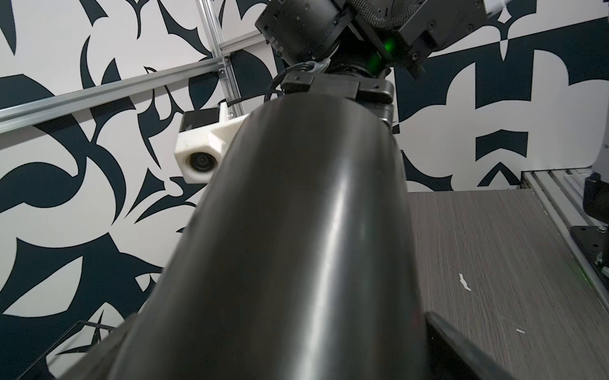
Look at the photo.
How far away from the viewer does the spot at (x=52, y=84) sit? 434 mm
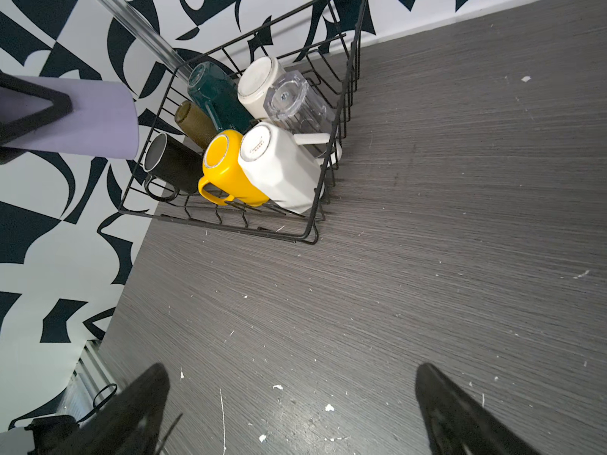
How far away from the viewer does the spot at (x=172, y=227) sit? 599 mm
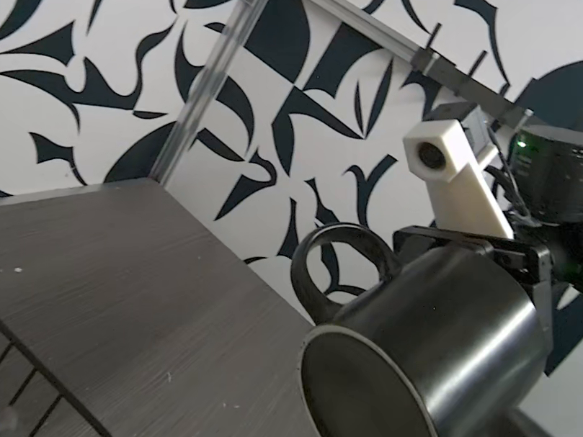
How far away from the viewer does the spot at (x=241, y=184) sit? 968 mm
